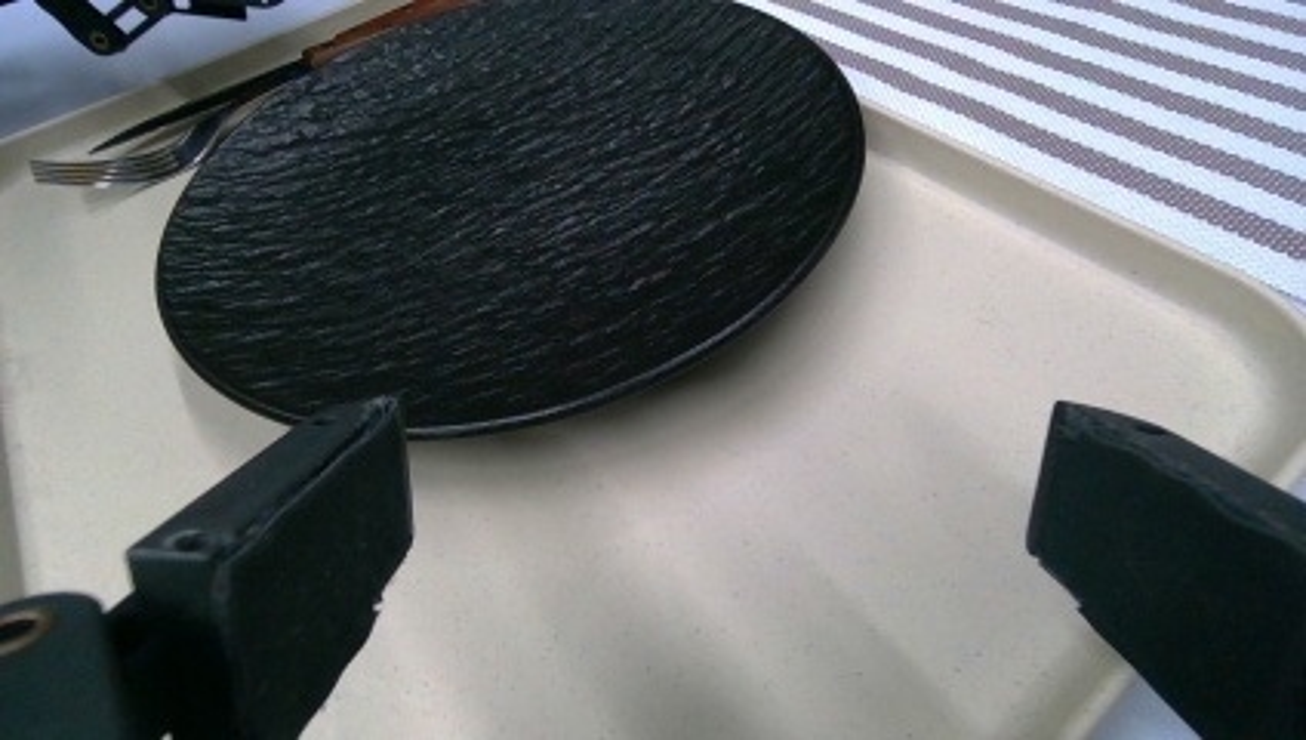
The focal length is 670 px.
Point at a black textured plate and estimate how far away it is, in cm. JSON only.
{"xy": [509, 198], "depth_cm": 20.6}
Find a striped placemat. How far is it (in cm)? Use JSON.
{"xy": [1138, 124], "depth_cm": 21.3}
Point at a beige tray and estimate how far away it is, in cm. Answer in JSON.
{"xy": [999, 263], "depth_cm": 17.9}
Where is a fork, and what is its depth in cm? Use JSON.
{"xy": [106, 164], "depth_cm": 26.5}
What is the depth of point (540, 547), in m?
0.148
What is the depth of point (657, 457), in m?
0.158
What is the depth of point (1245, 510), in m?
0.061
